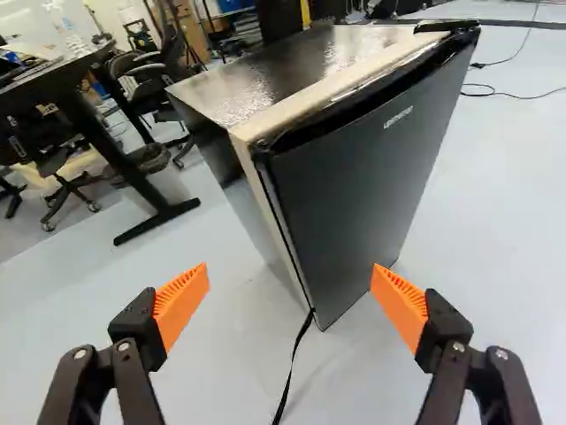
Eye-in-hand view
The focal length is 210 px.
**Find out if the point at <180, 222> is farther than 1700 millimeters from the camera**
no

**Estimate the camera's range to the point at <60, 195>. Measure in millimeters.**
Looking through the camera, the point at <60, 195> is about 1584 millimeters away.

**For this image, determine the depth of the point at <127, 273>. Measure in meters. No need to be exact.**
The distance from the camera to the point at <127, 273> is 1.14 meters.

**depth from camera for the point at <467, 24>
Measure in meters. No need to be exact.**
Relative to the camera, the point at <467, 24> sits at a depth of 0.35 meters.

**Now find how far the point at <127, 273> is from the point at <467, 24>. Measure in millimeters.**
Straight-line distance, the point at <467, 24> to the point at <127, 273>: 1565 millimeters.

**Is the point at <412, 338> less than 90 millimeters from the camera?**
no

